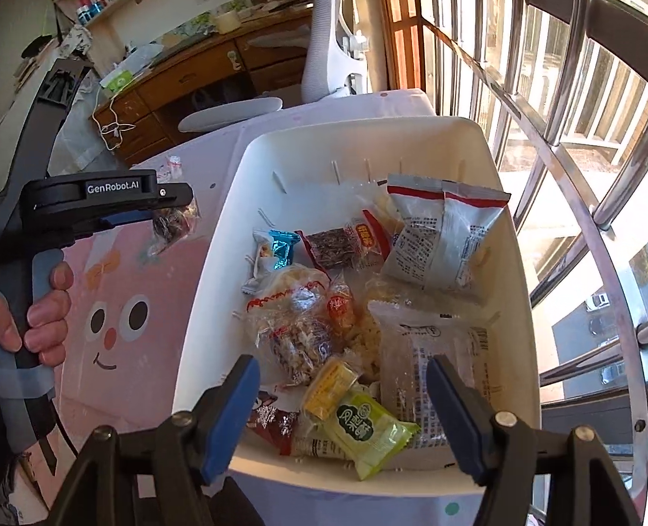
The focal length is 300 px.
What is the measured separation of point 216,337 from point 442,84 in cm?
75.0

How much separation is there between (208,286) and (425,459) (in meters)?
0.209

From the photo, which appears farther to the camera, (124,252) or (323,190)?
(124,252)

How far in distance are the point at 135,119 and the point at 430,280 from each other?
1439mm

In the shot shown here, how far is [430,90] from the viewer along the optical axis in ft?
2.435

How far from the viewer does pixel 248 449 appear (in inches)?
8.45

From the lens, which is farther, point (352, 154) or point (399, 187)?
point (352, 154)

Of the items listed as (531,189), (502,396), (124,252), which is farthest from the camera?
(124,252)

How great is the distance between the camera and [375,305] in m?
0.214

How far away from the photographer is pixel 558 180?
234 millimetres

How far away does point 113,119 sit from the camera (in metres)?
1.002

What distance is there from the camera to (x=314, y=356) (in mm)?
211

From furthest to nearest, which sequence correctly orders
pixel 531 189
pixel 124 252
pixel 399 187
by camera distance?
pixel 124 252
pixel 531 189
pixel 399 187

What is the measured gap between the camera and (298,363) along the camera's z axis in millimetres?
211

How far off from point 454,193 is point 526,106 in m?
0.238

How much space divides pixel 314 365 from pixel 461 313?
12.9 centimetres

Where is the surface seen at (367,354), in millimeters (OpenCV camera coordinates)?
(34, 71, 221)

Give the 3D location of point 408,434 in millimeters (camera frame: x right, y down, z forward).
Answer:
(50, 102, 151)

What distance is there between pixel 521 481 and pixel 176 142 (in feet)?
5.134

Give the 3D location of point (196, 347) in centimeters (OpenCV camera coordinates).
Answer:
(-10.0, 6.4, 20.9)

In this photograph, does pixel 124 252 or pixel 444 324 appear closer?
pixel 444 324

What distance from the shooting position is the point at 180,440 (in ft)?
0.203

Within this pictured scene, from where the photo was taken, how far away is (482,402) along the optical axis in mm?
74
